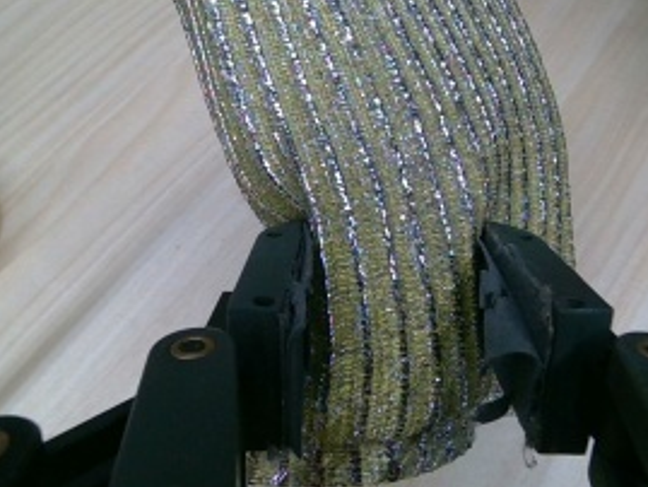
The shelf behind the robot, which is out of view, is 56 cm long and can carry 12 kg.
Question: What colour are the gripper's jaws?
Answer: The gripper's jaws are black.

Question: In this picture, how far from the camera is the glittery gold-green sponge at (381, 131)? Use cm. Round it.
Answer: 10 centimetres.

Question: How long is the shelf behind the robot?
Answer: The shelf is 56 cm long.

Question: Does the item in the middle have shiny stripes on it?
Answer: Yes, it has shiny stripes running along it.

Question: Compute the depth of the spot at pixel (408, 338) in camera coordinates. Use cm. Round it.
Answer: 9 centimetres.

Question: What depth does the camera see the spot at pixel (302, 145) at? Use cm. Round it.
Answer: 10 centimetres.

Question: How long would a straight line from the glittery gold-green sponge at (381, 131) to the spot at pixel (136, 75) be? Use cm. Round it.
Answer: 19 centimetres.

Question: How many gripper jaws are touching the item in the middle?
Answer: Two gripper jaws are touching it.

